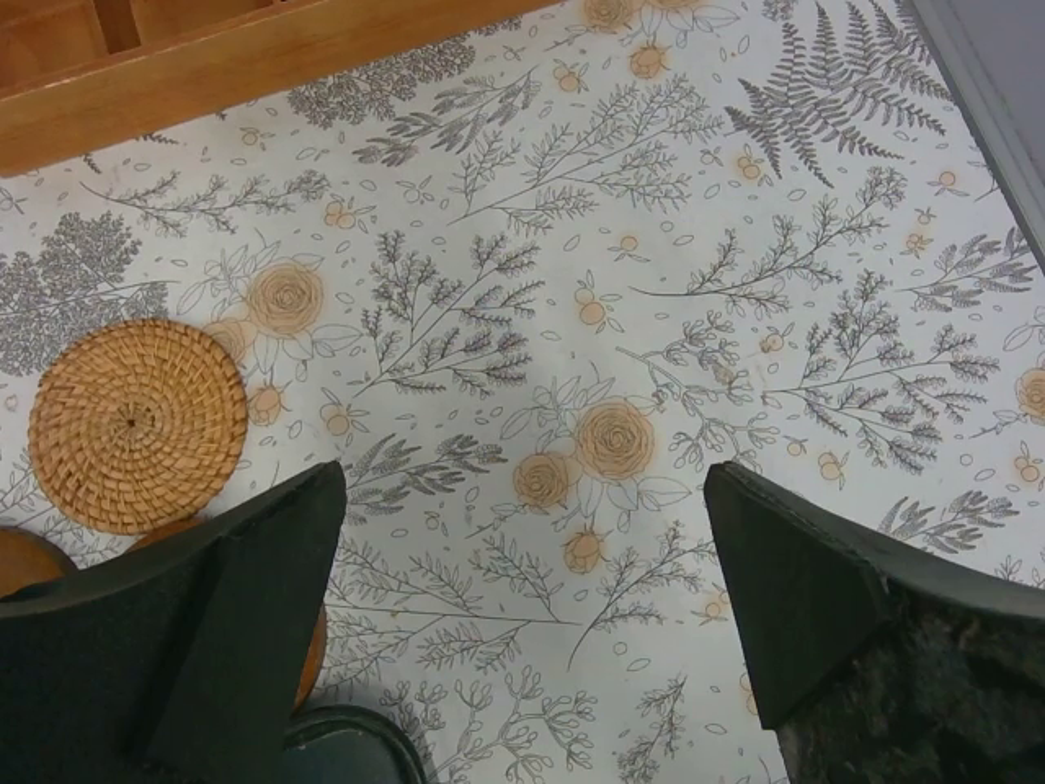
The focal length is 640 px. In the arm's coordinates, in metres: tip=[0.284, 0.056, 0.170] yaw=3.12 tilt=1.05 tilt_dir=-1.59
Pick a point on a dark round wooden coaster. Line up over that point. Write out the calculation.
Dark round wooden coaster: pixel (30, 562)
Where the gripper would land: (531, 498)
Offset right in the picture ≈ -0.232 m
Offset up in the picture ≈ -0.030 m
Picture right, in the arm's axes = (cos(yaw), sin(yaw)) = (cos(3.12), sin(3.12)) = (-1.000, 0.022)
Picture up, in the arm's axes = (-sin(yaw), cos(yaw)) = (-0.022, -1.000)
Move = offset right × picture right + offset up × picture up = -0.232 × (-1.000, 0.022) + (-0.030) × (-0.022, -1.000) = (0.233, 0.025) m
Target = tip + move = (0.284, 0.056) + (0.233, 0.025) = (0.517, 0.081) m
Distance to move = √(0.233² + 0.025²) = 0.234 m
Lined up already (within 0.02 m)? 0.234 ≥ 0.02, so no
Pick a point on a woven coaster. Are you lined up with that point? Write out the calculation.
Woven coaster: pixel (139, 409)
Where the gripper would land: (531, 498)
Offset right in the picture ≈ -0.192 m
Offset up in the picture ≈ 0.043 m
Picture right, in the arm's axes = (cos(yaw), sin(yaw)) = (cos(3.12), sin(3.12)) = (-1.000, 0.022)
Picture up, in the arm's axes = (-sin(yaw), cos(yaw)) = (-0.022, -1.000)
Move = offset right × picture right + offset up × picture up = -0.192 × (-1.000, 0.022) + 0.043 × (-0.022, -1.000) = (0.191, -0.047) m
Target = tip + move = (0.284, 0.056) + (0.191, -0.047) = (0.475, 0.009) m
Distance to move = √(0.191² + (-0.047)²) = 0.197 m
Lined up (within 0.02 m)? 0.197 ≥ 0.02, so no
